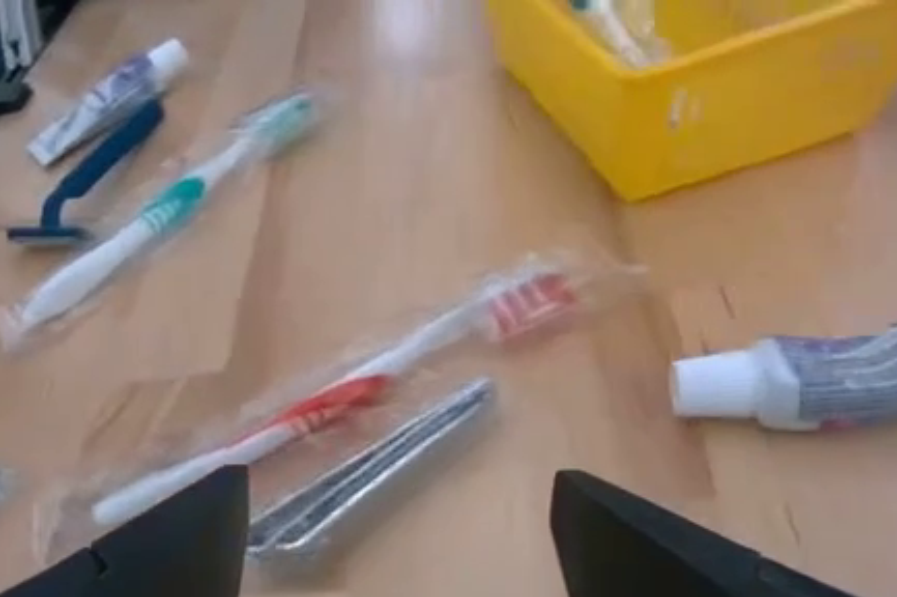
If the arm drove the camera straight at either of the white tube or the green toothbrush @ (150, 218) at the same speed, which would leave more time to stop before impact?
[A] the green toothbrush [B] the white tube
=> [A] the green toothbrush
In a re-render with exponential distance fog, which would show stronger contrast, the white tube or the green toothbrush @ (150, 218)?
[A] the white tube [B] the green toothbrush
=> [A] the white tube
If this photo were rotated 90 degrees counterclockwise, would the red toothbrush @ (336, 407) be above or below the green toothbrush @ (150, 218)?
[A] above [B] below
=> [A] above
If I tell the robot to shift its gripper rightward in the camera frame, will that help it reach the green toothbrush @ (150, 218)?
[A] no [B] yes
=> [A] no
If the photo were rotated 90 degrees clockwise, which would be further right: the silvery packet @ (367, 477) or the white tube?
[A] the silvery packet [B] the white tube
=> [B] the white tube
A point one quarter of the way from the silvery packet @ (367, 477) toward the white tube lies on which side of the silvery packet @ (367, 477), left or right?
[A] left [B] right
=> [B] right
